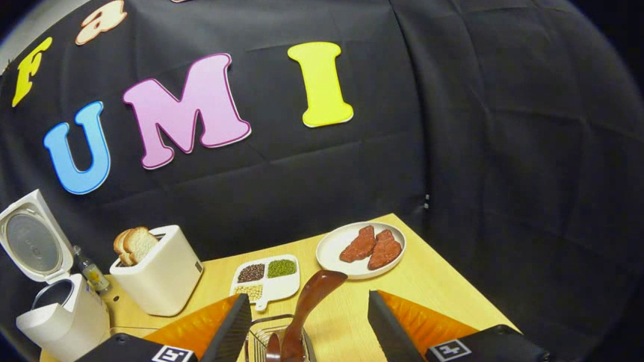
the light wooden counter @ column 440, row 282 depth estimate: 35.4 cm
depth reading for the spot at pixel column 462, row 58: 56.2 cm
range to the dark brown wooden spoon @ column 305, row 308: 20.3 cm
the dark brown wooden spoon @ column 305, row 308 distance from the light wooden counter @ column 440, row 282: 28.2 cm
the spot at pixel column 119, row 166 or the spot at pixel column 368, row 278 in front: the spot at pixel column 368, row 278
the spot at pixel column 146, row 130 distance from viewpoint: 54.5 cm
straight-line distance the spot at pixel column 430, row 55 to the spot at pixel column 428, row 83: 12.1 cm
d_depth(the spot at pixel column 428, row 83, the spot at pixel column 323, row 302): 32.8 cm
